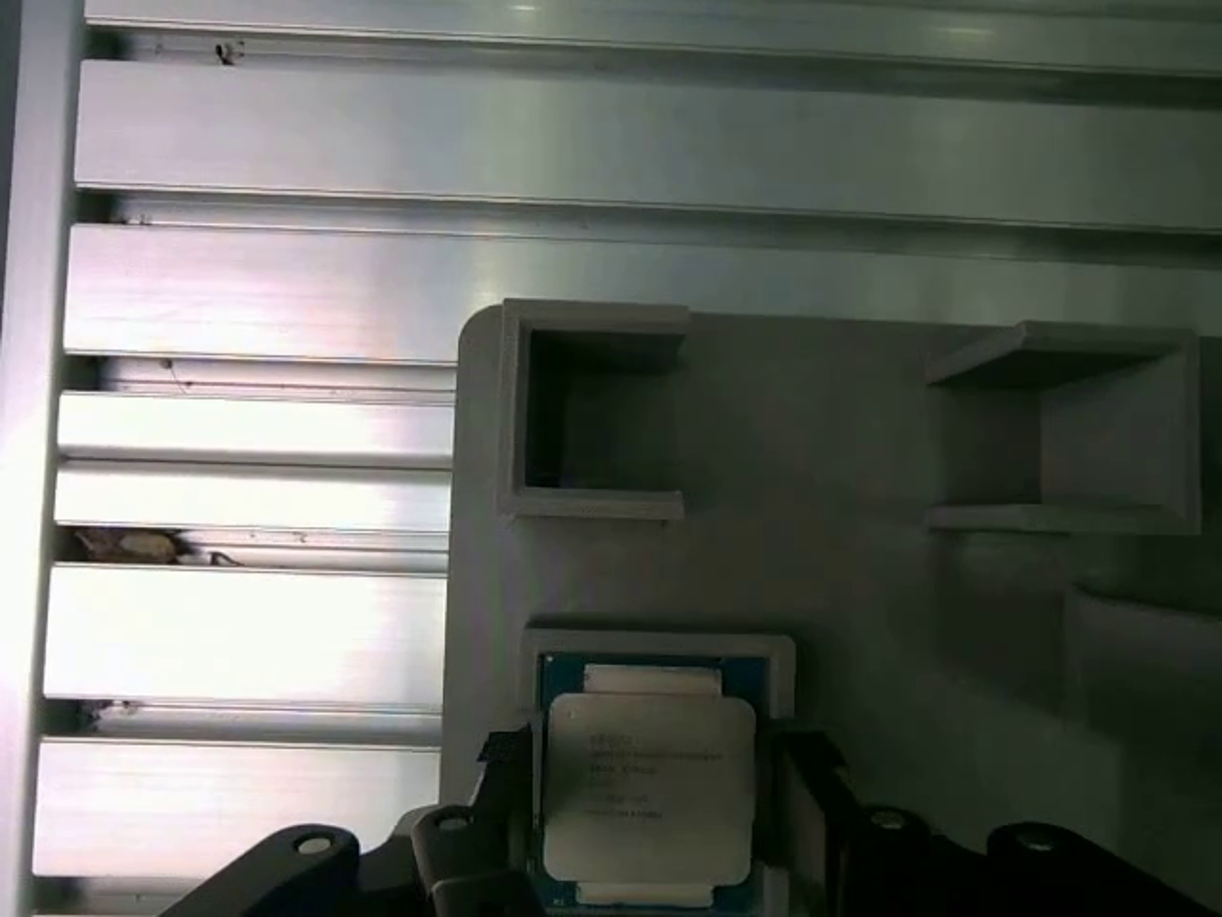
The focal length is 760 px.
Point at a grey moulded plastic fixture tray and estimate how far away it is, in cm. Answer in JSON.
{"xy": [1066, 425], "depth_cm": 16.4}
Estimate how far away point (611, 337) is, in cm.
14.0
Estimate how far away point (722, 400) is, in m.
0.173
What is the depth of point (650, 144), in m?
0.181
